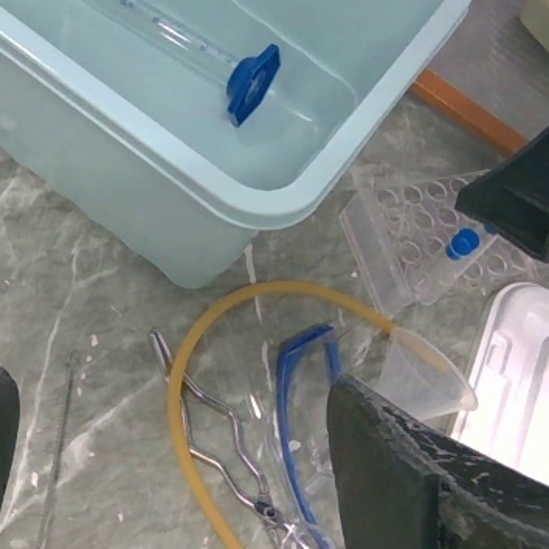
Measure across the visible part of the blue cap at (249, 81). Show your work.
True size ≈ 5.0 cm
Endpoints: (231, 118), (267, 46)
Apparent size = sqrt((267 - 231)^2 + (118 - 46)^2) = 80 px
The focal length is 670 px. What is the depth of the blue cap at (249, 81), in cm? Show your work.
Distance from the camera = focal length * true size / apparent size = 670 * 5.0 / 80 = 41.9 cm
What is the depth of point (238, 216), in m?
0.27
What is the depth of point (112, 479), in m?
0.35
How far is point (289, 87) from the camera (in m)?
0.45
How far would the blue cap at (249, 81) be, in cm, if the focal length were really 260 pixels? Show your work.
Distance from the camera = focal length * true size / apparent size = 260 * 5.0 / 80 = 16.2 cm
